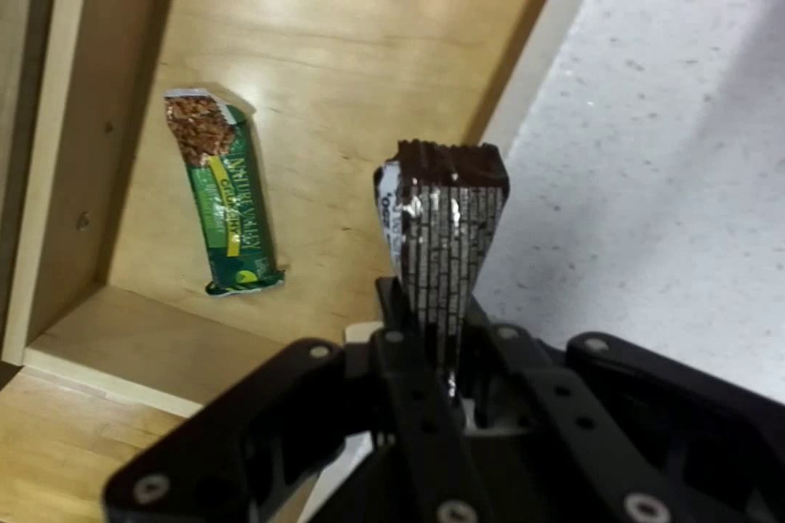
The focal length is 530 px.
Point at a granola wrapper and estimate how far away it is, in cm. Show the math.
Pixel: (232, 211)
Edge pixels: (201, 88), (249, 291)
Apparent size = sqrt((249 - 201)**2 + (291 - 88)**2) = 209 px
Real size ~ 13.3 cm
Distance from the camera = focal length * real size / apparent size = 530 * 13.3 / 209 = 33.7 cm
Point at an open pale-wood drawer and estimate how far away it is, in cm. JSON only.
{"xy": [320, 218], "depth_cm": 35.8}
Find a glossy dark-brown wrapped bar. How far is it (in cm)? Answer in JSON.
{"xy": [451, 225], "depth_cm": 13.3}
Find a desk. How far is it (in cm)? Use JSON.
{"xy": [624, 188], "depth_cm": 18.8}
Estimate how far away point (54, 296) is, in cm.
31.5
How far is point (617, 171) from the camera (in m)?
0.185
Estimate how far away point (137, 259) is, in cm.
37.6
